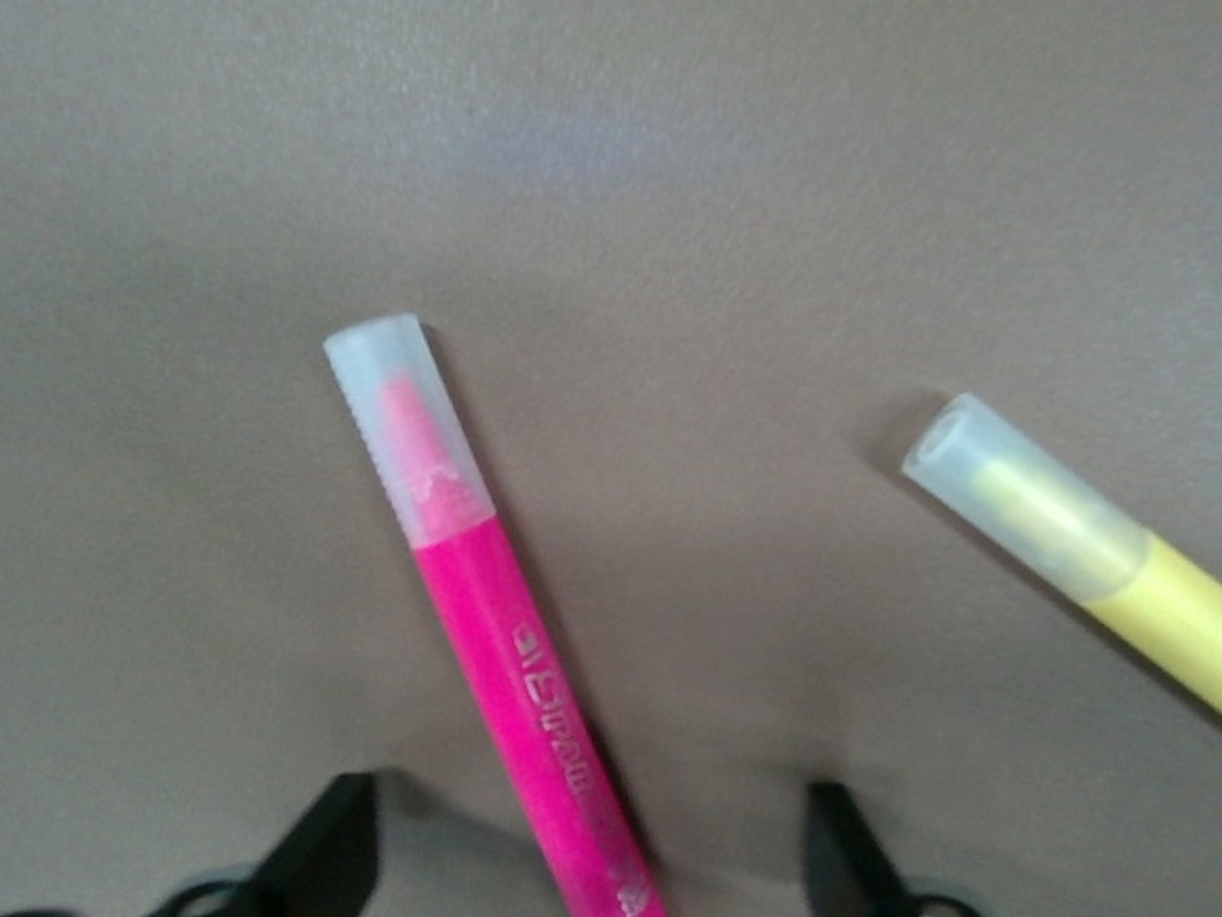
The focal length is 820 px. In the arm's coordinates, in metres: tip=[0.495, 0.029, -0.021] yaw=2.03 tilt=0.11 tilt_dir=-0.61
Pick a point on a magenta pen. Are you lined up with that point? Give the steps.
Magenta pen: pixel (382, 359)
Spot straight below the gripper: (598, 806)
Error right in the picture ≈ -0.030 m
Error up in the picture ≈ 0.088 m
Picture right, in the arm's axes = (cos(yaw), sin(yaw)) = (cos(2.03), sin(2.03)) = (-0.443, 0.896)
Picture up, in the arm's axes = (-sin(yaw), cos(yaw)) = (-0.896, -0.443)
Move = error right × picture right + error up × picture up = -0.030 × (-0.443, 0.896) + 0.088 × (-0.896, -0.443) = (-0.066, -0.066) m
Goal = tip + move = (0.495, 0.029) + (-0.066, -0.066) = (0.429, -0.037) m
Distance to move = √((-0.066)² + (-0.066)²) = 0.093 m
Lined up (within 0.02 m)? 0.093 ≥ 0.02, so no
